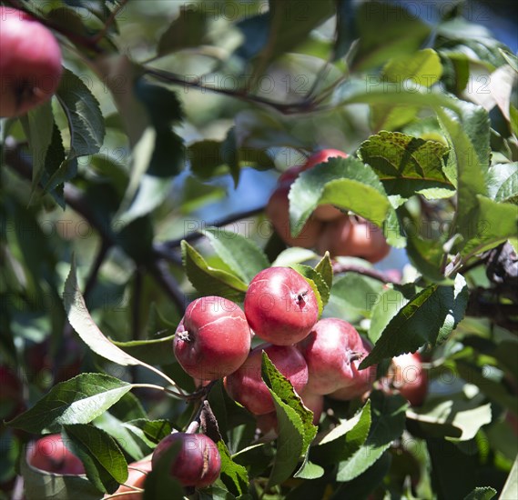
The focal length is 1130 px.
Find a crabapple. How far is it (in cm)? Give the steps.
Pixel: (254, 383)
Edge pixels: (231, 397), (301, 355)
Span in the image = sqrt((301 - 231)^2 + (397 - 355)^2) = 82 px
True span ≈ 3.7 cm
Distance = focal length * true span / span in the image = 1130 * 3.7 / 82 = 51.0 cm
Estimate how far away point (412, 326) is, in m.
0.503
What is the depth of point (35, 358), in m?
0.772
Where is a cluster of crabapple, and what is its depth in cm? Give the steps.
Pixel: (282, 344)
Edge pixels: (178, 325), (375, 369)
Span in the image = sqrt((375 - 178)^2 + (369 - 325)^2) = 202 px
True span ≈ 9.1 cm
Distance = focal length * true span / span in the image = 1130 * 9.1 / 202 = 50.9 cm
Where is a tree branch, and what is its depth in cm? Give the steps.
Pixel: (95, 223)
Edge pixels: (4, 145), (184, 301)
Span in the image = sqrt((184 - 4)^2 + (301 - 145)^2) = 238 px
True span ≈ 15.6 cm
Distance = focal length * true span / span in the image = 1130 * 15.6 / 238 = 74.1 cm
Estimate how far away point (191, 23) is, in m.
0.692
